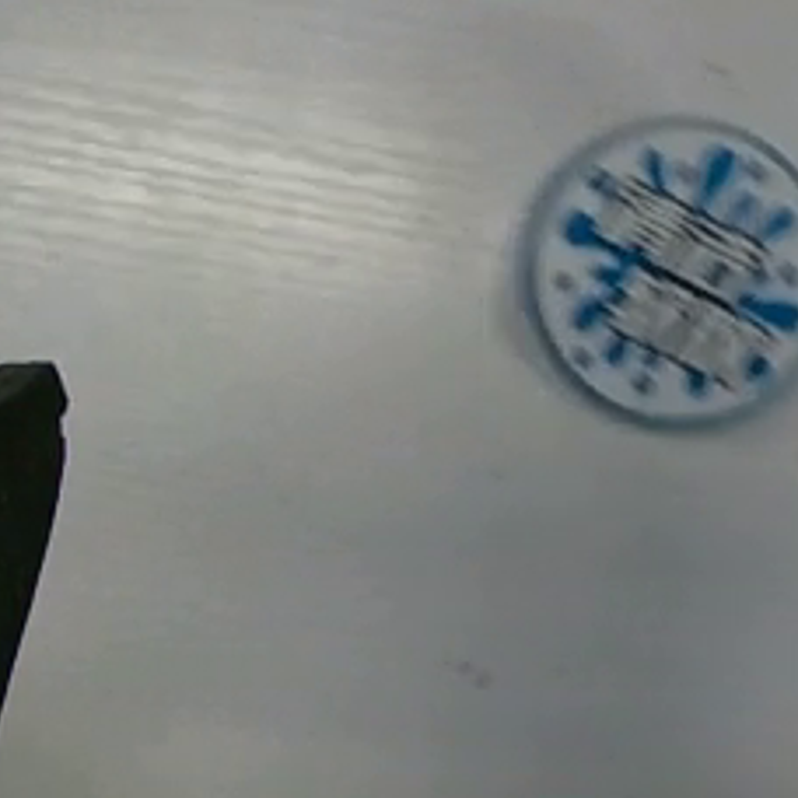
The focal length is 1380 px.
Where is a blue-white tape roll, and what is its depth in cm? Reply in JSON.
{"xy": [680, 267], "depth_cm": 27.2}
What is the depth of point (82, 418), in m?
0.332
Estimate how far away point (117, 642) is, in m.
0.331
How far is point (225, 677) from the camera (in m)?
0.332
